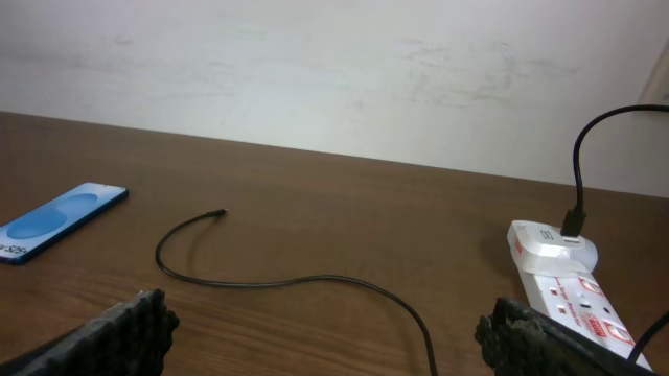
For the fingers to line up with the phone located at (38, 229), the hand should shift 33.9 cm to the left.
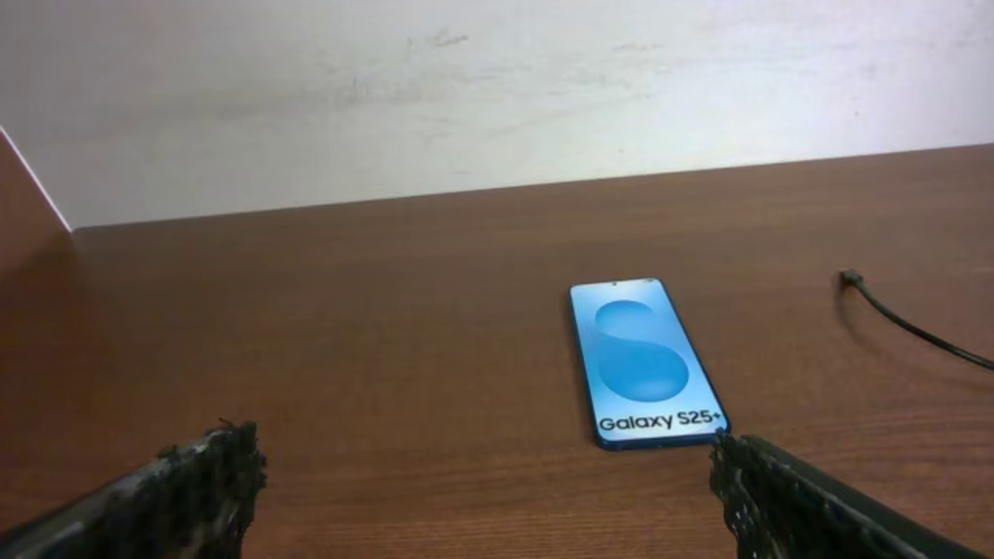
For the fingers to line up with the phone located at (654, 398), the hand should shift 9.4 cm to the right.
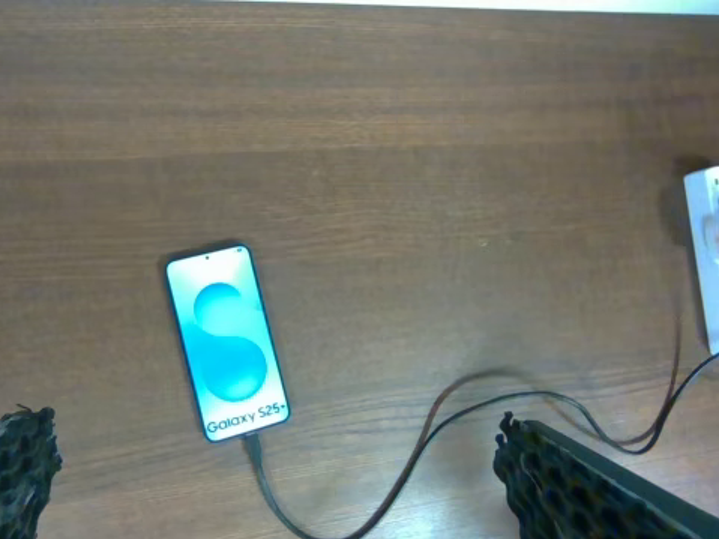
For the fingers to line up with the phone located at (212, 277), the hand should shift 6.5 cm to the left.
